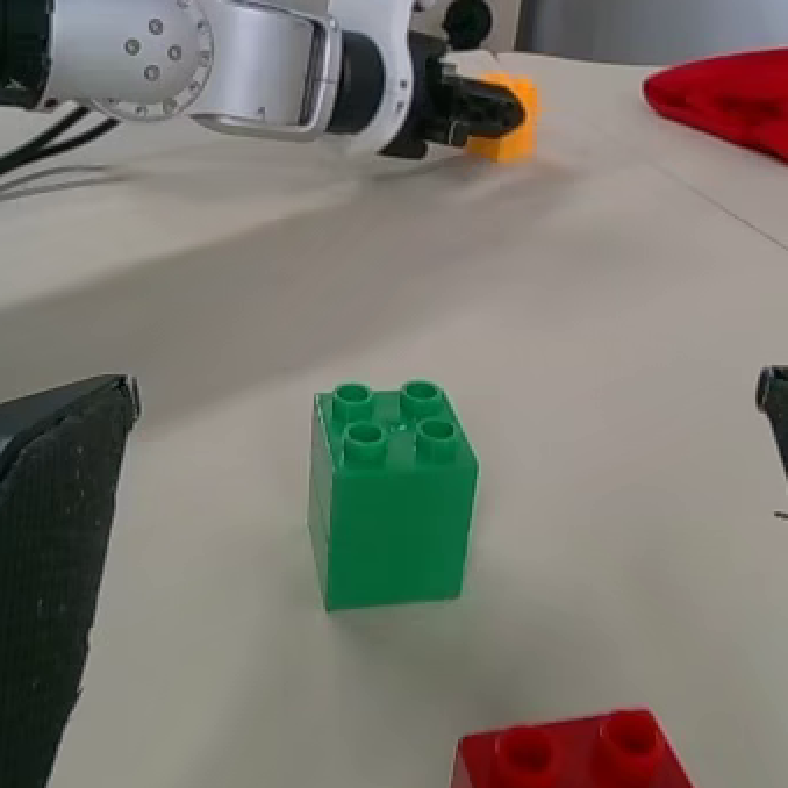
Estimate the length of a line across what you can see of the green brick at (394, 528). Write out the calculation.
Real span ~ 4.8 cm
Edge pixels: (394, 391), (394, 603)
Span in pixels = 603 - 391 = 212 px
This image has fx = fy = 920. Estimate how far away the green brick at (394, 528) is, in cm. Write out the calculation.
Distance = focal length * real span / span in pixels = 920 * 4.8 / 212 = 20.8 cm
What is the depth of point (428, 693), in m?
0.187
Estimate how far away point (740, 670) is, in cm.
19.7
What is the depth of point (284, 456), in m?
0.252
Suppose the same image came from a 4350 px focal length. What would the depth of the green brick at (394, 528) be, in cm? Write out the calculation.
Distance = focal length * real span / span in pixels = 4350 * 4.8 / 212 = 98.5 cm
